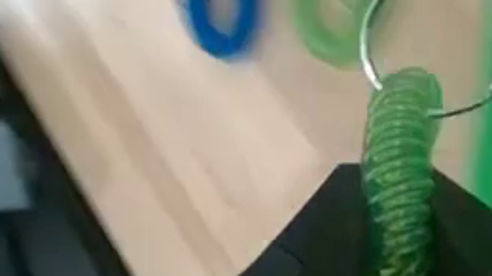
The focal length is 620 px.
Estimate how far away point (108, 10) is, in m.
0.352
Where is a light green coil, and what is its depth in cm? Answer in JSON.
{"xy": [402, 127], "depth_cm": 10.0}
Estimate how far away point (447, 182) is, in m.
0.096
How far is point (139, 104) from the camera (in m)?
0.349
